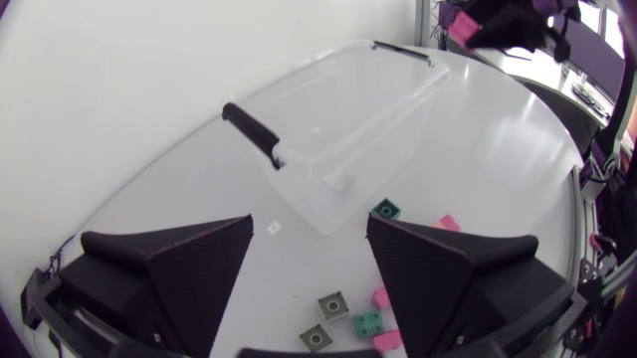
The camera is 29 centimetres above the table.
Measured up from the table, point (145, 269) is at 25 centimetres.
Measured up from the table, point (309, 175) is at 17 centimetres.
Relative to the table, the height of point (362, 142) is 17 centimetres.
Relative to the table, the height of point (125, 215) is 0 centimetres.
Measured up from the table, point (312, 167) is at 17 centimetres.
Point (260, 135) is 18 centimetres above the table.
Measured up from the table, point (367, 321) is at 2 centimetres.
